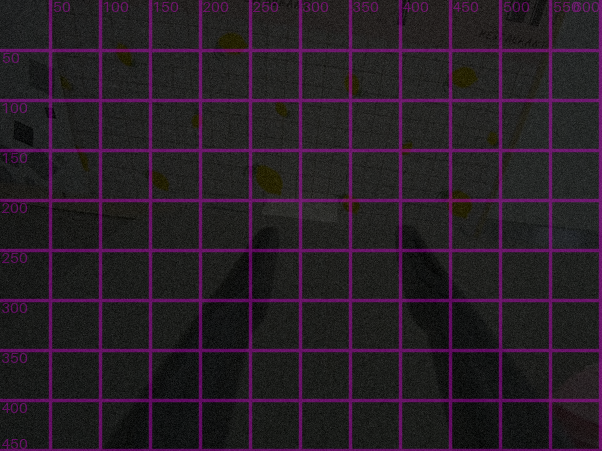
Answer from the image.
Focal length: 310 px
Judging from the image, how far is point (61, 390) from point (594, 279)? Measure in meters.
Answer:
0.558 meters
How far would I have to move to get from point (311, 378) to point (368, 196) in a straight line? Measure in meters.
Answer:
About 0.761 meters.
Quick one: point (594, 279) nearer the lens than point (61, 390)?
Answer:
no
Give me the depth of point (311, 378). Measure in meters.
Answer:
Close to 0.225 meters.
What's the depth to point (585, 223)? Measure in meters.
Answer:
Point (585, 223) sits about 1.079 meters away.
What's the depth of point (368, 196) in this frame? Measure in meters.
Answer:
0.931 meters, roughly.
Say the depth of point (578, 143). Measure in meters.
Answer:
Maybe 0.934 meters.
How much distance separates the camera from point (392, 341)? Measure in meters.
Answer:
0.254 meters.
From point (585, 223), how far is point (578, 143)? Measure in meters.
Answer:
Somewhere around 0.347 meters.
